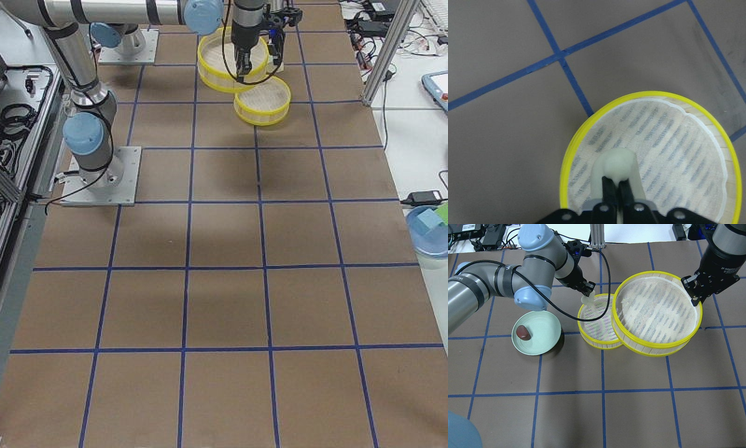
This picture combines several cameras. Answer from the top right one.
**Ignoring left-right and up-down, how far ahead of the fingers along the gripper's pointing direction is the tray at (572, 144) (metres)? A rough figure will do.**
0.07 metres

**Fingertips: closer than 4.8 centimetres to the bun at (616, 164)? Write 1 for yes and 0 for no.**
1

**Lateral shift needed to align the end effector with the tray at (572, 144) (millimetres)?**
left: 40 millimetres

